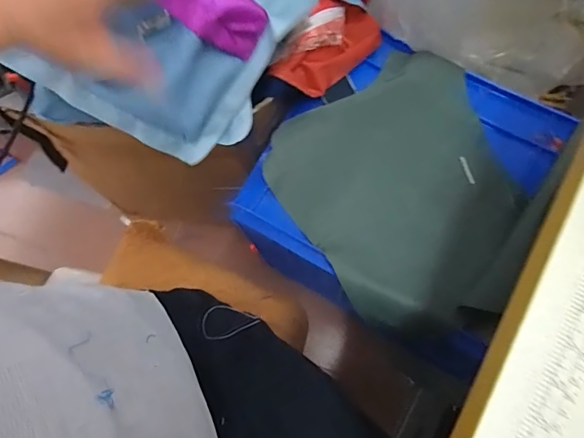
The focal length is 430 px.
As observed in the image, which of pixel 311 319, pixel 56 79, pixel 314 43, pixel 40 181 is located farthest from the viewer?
pixel 40 181

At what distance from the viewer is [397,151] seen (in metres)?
0.620

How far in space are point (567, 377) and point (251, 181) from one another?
0.446 m

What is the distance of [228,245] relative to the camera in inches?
41.07

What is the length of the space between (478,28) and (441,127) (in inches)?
6.95

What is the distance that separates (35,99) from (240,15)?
0.874 ft

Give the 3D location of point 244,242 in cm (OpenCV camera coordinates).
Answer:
(-11.4, 5.7, 103.9)

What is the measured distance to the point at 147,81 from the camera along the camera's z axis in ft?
1.533

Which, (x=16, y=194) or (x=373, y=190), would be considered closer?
(x=373, y=190)

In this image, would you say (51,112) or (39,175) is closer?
(51,112)

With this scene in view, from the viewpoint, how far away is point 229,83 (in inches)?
19.25

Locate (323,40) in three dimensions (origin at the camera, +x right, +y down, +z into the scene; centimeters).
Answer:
(4.1, -23.1, 56.1)

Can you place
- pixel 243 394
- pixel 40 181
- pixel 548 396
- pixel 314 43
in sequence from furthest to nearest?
pixel 40 181 → pixel 314 43 → pixel 243 394 → pixel 548 396

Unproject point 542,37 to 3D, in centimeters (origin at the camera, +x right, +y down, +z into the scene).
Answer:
(45.4, -33.0, 78.7)

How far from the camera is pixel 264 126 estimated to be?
0.646m

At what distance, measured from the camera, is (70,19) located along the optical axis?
1.028 ft

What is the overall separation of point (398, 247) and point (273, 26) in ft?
1.043

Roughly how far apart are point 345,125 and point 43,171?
91.0 centimetres

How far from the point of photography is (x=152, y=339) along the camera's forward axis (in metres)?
0.377

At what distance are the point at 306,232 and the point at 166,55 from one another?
0.906ft

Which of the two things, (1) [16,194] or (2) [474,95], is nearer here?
(2) [474,95]

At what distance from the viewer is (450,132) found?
2.017 feet

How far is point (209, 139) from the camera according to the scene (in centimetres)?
52.9
